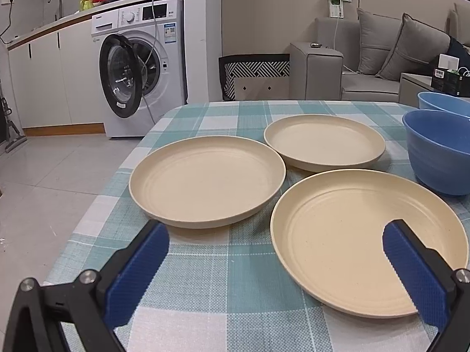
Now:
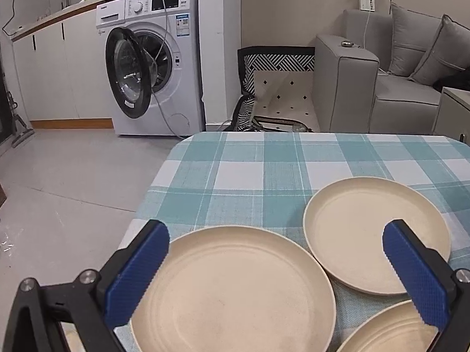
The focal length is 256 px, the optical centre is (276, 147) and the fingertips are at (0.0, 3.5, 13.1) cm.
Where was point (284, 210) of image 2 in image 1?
[253, 137]
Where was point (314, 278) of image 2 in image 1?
[272, 162]
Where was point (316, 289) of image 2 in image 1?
[274, 173]
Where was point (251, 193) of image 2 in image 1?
[227, 130]
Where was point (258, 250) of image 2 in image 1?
[232, 153]
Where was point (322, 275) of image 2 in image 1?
[279, 161]
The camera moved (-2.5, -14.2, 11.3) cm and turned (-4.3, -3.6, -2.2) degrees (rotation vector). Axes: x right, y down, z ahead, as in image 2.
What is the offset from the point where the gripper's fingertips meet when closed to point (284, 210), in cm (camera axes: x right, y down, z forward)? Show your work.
In image 1: (253, 137)
Lens distortion: small
Without the rotation = (253, 137) rotated by (4.3, 3.6, 2.2) degrees = (270, 117)
Shift in y = 117 − 210 = -93 px
Pixels from centre = 117 − 147 = -30 px
Depth = (focal length × move down − pixels from centre × move ahead) / shift = (256 × (-14.2) − (-30) × 11.3) / (-93) = (-3635.2 − (-339)) / (-93) = -3296.2 / (-93) = 35.4 cm
Right of the camera ≈ 1.2 cm
Down from the camera ≈ 9.0 cm
Offset = (right, down, depth) − fingertips = (1.2, 9.0, 35.4) − (0.0, 3.5, 13.1) = (1.2, 5.5, 22.3) cm
Between the fingers? no
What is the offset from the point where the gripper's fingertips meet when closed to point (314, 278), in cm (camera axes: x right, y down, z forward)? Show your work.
In image 1: (272, 162)
Lens distortion: too large to triangulate
Estimated depth ≈ 23.5 cm
Right of the camera ≈ 3.9 cm
Down from the camera ≈ 13.5 cm
Offset = (right, down, depth) − fingertips = (3.9, 13.5, 23.5) − (0.0, 3.5, 13.1) = (3.9, 10.0, 10.4) cm
Between the fingers? no
